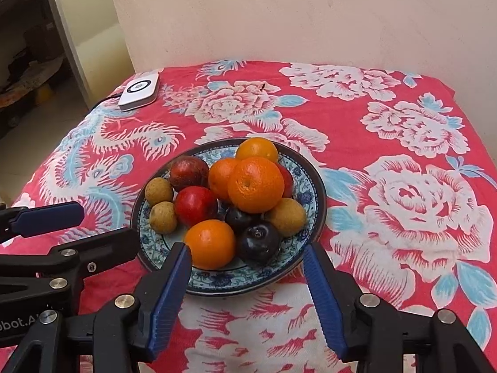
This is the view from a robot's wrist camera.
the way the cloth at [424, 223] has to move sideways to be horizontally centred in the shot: left.
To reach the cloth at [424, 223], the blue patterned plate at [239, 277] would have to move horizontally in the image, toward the right.
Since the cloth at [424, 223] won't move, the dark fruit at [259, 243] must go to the right in the image to meet it.
